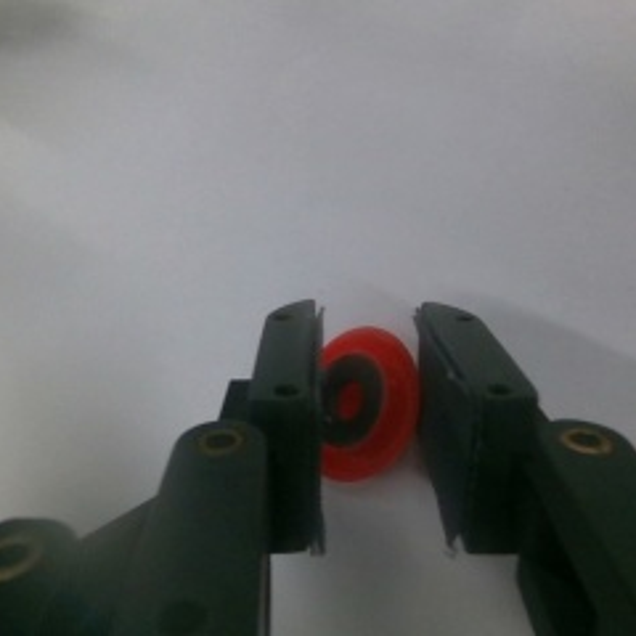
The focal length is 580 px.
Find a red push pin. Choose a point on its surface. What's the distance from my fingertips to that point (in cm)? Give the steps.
Where the fingertips would meet: pixel (365, 361), depth ≈ 11.2 cm
Red push pin: pixel (369, 390), depth ≈ 9.3 cm
Ahead = object depth − fingertip depth = 9.3 − 11.2 = -1.9 cm
Right of the fingertips ≈ -0.1 cm
Down from the fingertips ≈ 0.3 cm
Straight-line distance = √(ahead² + right² + down²) = √((-1.9)² + (-0.1)² + 0.3²) = 1.9 cm
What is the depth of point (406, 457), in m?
0.10
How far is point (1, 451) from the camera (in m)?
0.15
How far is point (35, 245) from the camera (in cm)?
17.4
